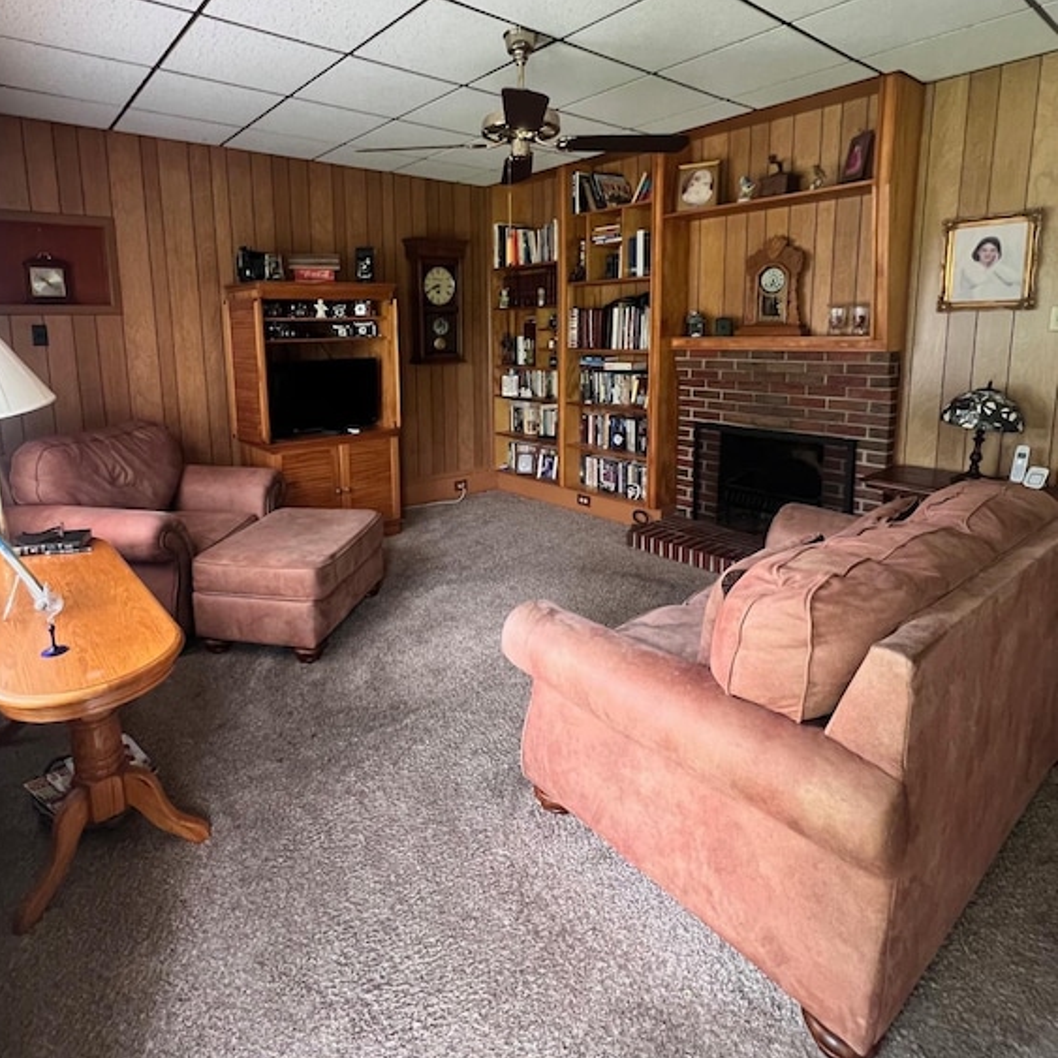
Question: Say the depth of the sofa cushion at [100, 468].
A. 6.66 meters
B. 1.44 meters
C. 3.10 meters
Answer: C.

Question: At what distance from the camera does the sofa armrest at [716, 735] appear?
A. 2.70 meters
B. 1.50 meters
C. 4.85 meters
Answer: B.

Question: What's the physical length of the sofa cushion at [100, 468]?
A. 0.68 meters
B. 0.39 meters
Answer: A.

